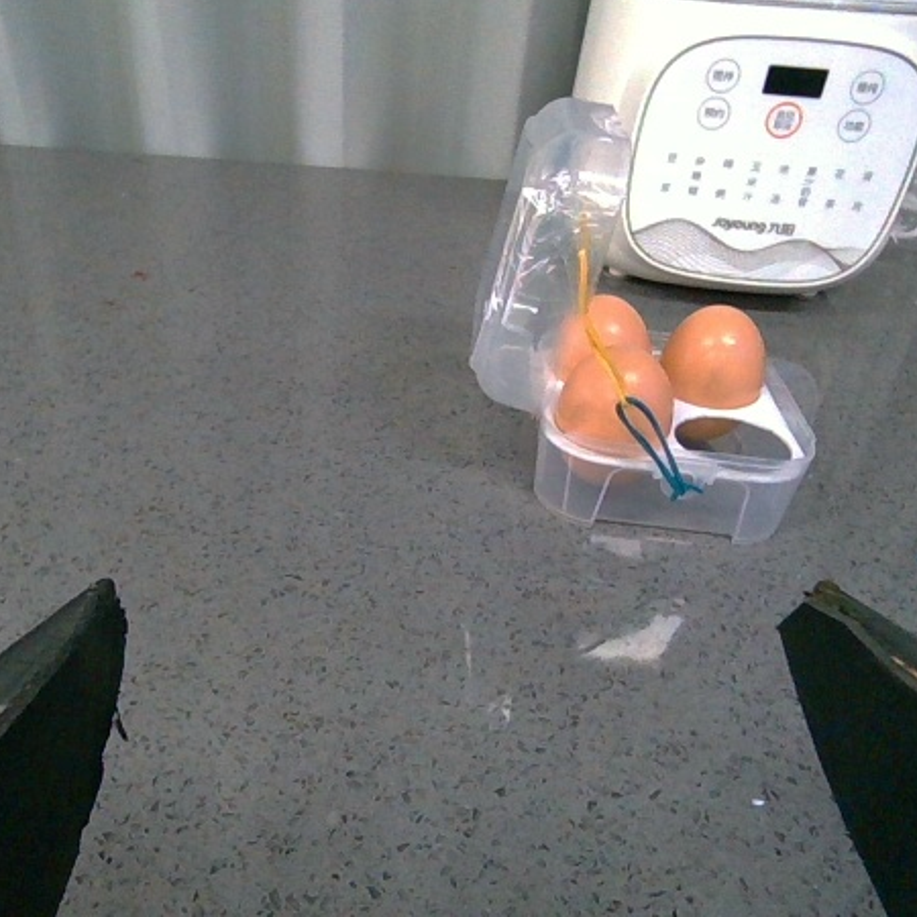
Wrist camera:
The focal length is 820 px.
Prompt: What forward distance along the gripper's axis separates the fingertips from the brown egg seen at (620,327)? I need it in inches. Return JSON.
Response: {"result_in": 9.0}

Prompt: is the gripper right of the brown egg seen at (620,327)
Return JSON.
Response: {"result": false}

